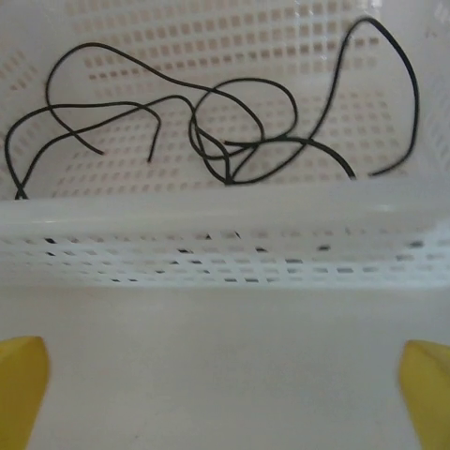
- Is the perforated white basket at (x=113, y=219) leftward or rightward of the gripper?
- Easy: left.
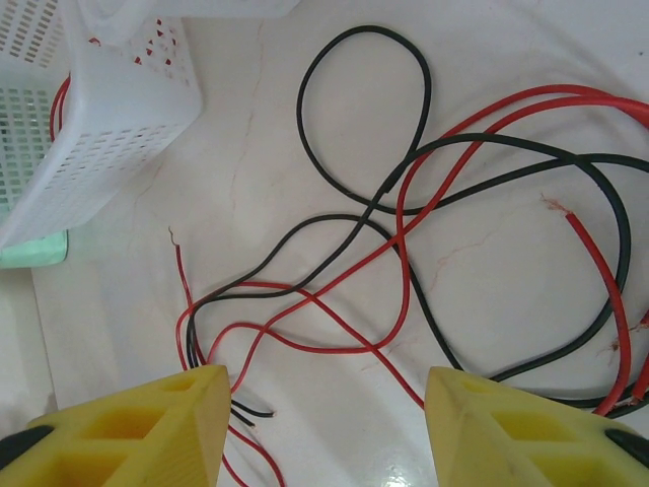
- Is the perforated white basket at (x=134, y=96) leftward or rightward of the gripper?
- Easy: left.
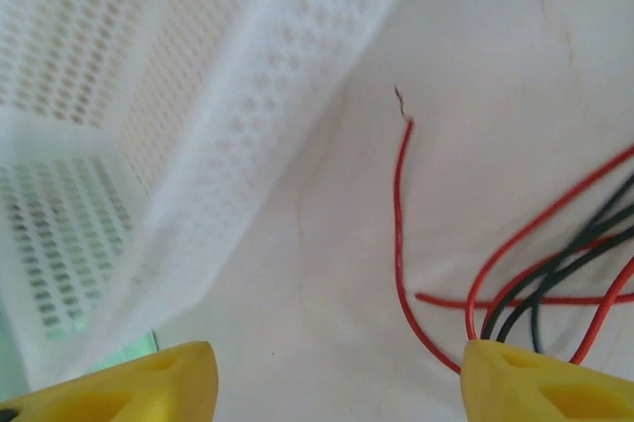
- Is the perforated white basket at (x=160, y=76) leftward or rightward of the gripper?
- Easy: left.
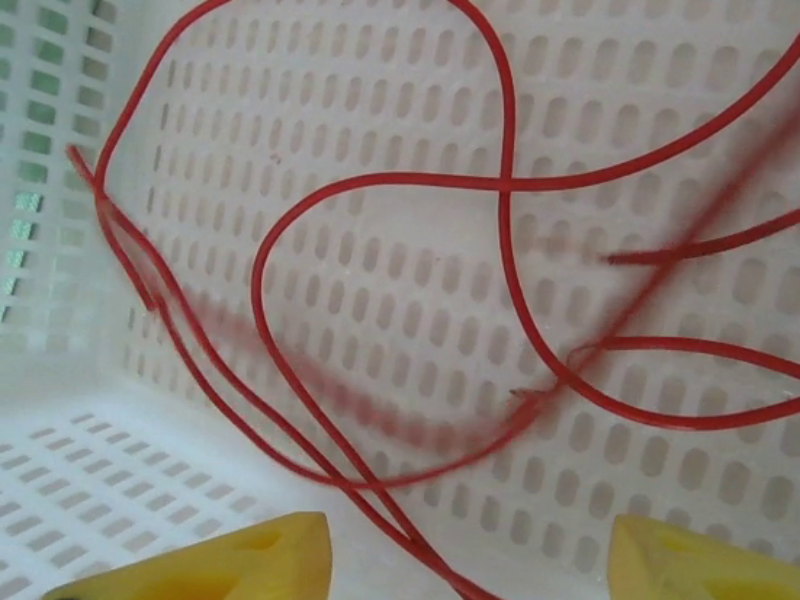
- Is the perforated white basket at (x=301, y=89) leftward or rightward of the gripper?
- Easy: left.
